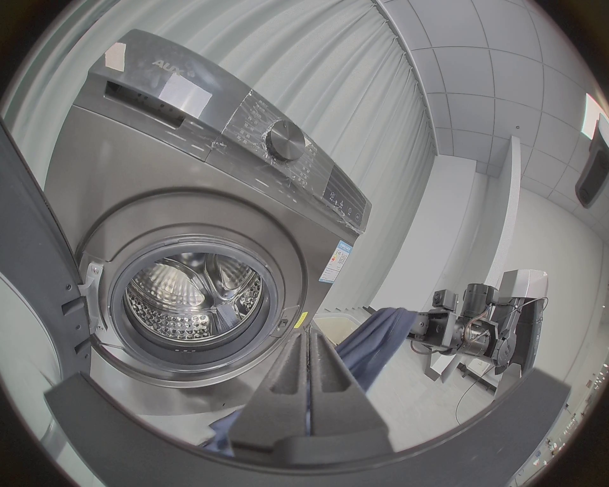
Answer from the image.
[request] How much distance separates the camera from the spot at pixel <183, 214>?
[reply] It's roughly 18.7 centimeters from the lens.
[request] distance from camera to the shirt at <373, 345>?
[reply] Looks like 19.5 centimeters.
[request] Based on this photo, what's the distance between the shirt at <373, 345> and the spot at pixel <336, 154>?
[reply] Best guess: 104.6 centimeters.
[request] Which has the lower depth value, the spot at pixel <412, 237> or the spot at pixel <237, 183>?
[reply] The spot at pixel <237, 183> is closest.
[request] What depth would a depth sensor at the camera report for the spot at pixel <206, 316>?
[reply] Its depth is about 54.2 centimeters.
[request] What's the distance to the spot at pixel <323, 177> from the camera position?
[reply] Maybe 28.2 centimeters.
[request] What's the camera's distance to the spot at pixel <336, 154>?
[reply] 96.1 centimeters.
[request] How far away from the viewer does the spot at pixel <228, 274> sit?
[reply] Estimated at 59.6 centimeters.
